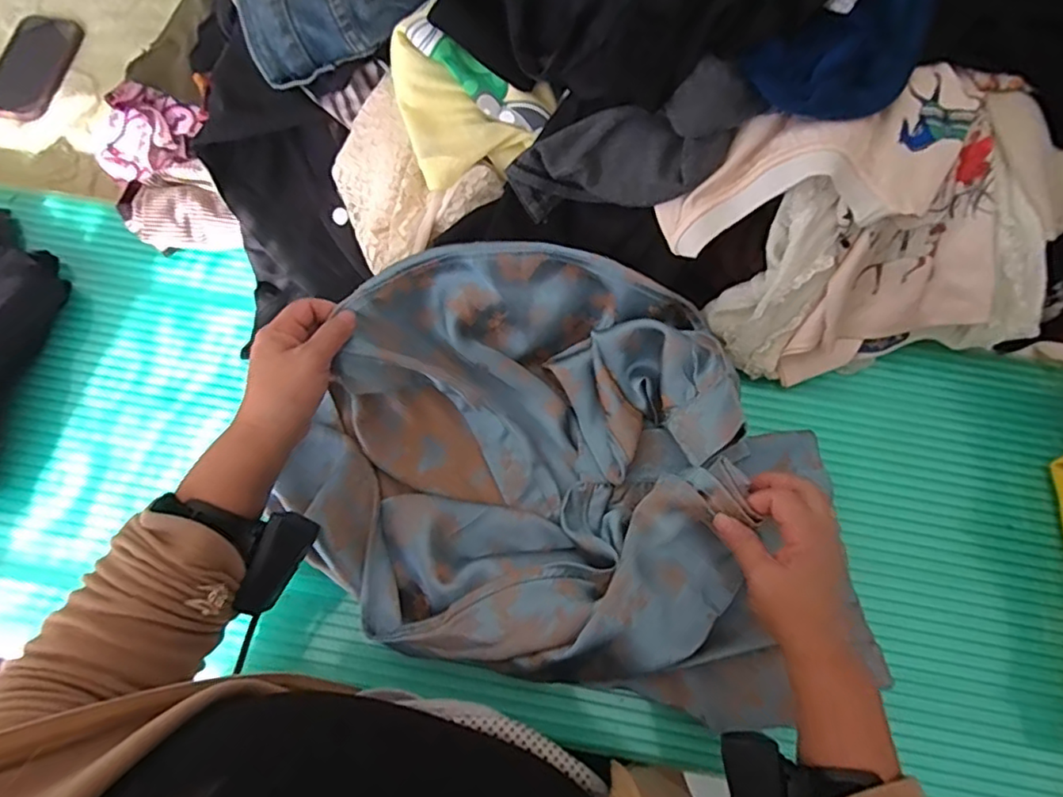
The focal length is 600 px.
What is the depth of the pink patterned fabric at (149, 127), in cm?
68.5
